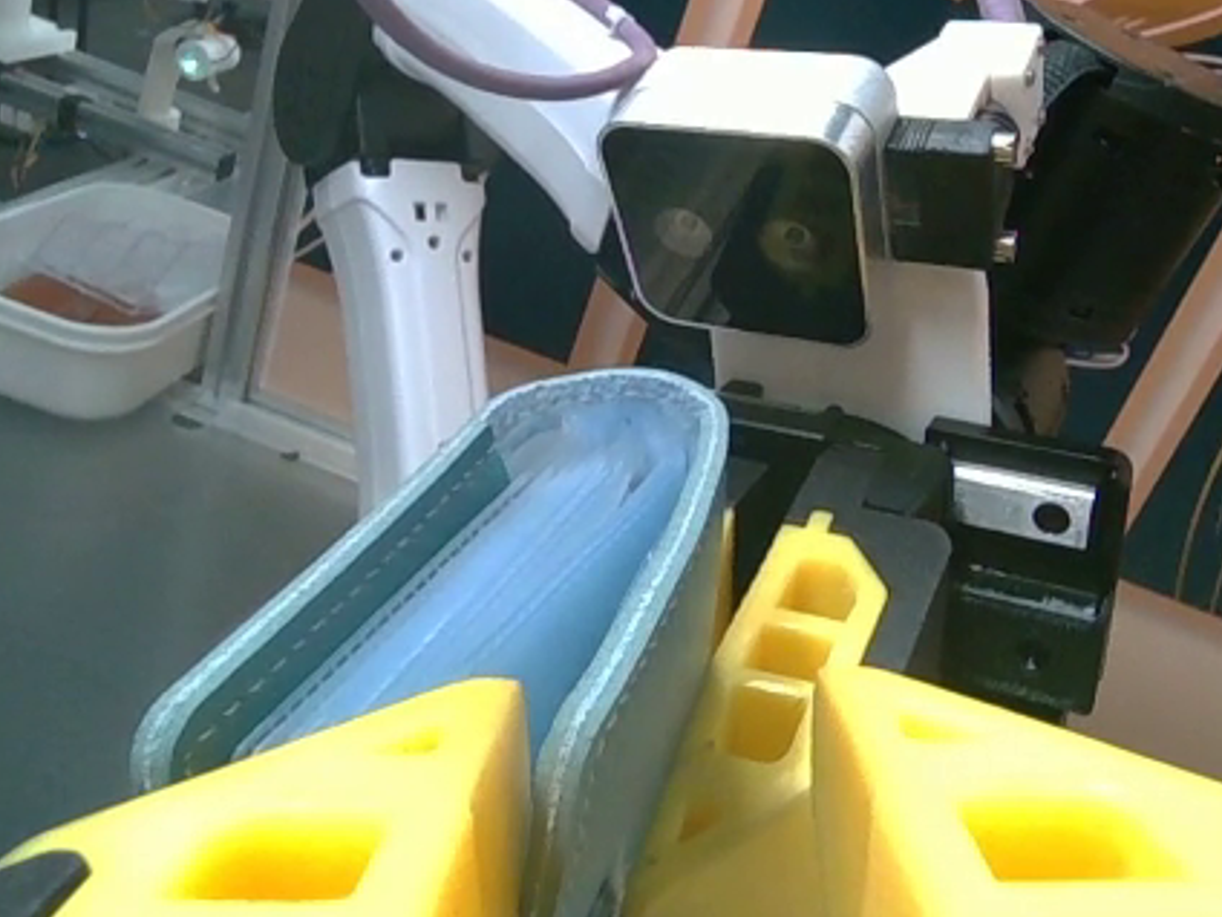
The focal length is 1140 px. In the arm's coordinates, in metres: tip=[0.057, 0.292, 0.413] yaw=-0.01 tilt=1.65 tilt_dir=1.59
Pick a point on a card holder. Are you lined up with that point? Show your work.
Card holder: at (546, 557)
Going straight down, the gripper lands: below the picture
Gap right in the picture ≈ -0.011 m
Gap up in the picture ≈ 0.026 m
Picture right, in the arm's axes = (cos(yaw), sin(yaw)) = (cos(-0.01), sin(-0.01)) = (1.000, -0.010)
Picture up, in the arm's axes = (-sin(yaw), cos(yaw)) = (0.010, 1.000)
Move = gap right * picture right + gap up * picture up = -0.011 * (1.000, -0.010) + 0.026 * (0.010, 1.000) = (-0.011, 0.026) m
Goal = tip + move = (0.057, 0.292) + (-0.011, 0.026) = (0.046, 0.318) m
Length of the move = sqrt((-0.011)^2 + 0.026^2) = 0.028 m
Lined up (within 0.02 m)? 0.028 >= 0.02, so no
